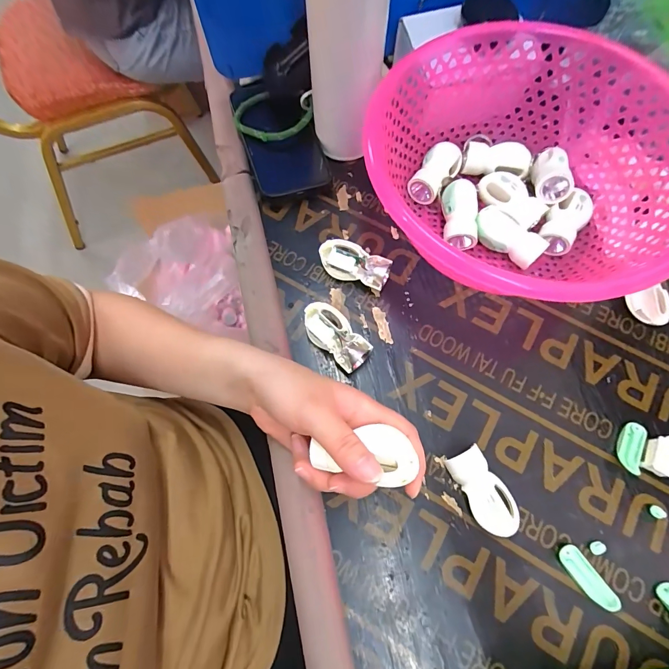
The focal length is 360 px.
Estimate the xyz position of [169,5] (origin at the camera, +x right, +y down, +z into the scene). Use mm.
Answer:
(-302, -602, 661)

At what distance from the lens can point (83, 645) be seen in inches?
7.46

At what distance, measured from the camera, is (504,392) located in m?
0.308

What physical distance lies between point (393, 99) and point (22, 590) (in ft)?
1.290

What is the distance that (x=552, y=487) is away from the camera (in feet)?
0.925

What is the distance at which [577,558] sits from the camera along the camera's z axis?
260 millimetres

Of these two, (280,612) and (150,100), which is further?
(150,100)

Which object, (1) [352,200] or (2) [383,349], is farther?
(1) [352,200]

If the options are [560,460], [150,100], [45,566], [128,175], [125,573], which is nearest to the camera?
[45,566]

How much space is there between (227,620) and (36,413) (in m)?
0.208

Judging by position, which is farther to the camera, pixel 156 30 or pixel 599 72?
pixel 156 30

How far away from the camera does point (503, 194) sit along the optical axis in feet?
1.114

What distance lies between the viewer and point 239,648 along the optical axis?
11.26 inches

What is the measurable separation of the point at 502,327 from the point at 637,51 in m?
0.260

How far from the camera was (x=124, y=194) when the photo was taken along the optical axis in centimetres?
106.1

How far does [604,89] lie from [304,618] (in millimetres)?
497

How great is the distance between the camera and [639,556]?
265 millimetres

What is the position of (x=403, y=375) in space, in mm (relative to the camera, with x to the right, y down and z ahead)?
(60, 35, 314)

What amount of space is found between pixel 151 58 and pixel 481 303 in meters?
0.887

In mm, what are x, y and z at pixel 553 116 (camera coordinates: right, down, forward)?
(215, -214, 354)

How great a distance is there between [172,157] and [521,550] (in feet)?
3.783

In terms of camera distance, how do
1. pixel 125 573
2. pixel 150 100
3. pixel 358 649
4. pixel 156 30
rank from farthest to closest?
pixel 150 100, pixel 156 30, pixel 358 649, pixel 125 573

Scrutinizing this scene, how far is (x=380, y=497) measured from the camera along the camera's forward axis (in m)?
0.283
